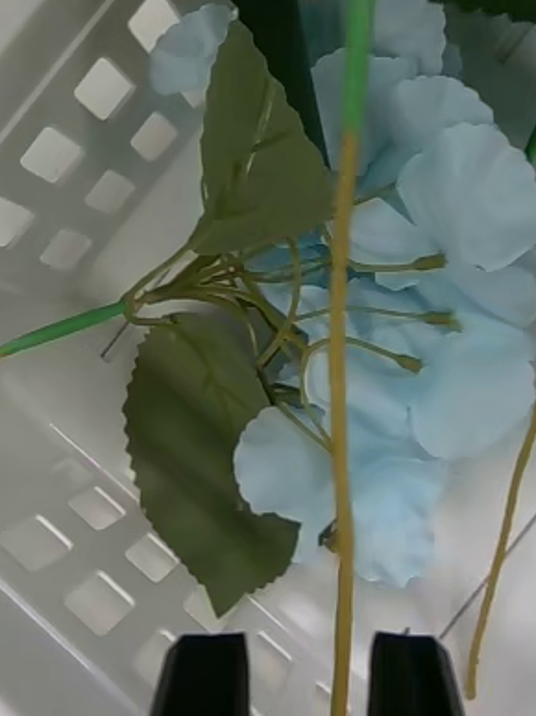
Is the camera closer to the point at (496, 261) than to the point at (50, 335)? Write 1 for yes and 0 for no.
1
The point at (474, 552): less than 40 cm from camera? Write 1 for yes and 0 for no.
1
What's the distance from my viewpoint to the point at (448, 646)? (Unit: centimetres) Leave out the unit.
25.6
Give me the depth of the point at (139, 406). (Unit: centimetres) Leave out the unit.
26.6
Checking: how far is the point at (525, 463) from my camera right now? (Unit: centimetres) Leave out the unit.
25.0
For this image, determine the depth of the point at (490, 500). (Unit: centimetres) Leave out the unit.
25.5
